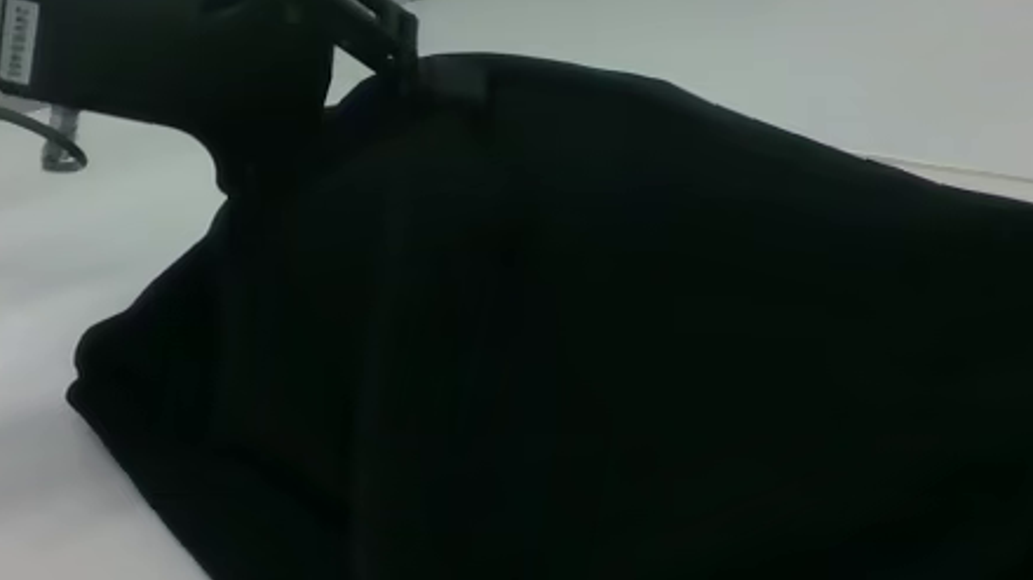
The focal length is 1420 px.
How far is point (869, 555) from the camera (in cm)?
30.5
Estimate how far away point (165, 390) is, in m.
0.43
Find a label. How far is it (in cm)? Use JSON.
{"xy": [19, 15], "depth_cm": 39.3}
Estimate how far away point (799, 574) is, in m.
0.30
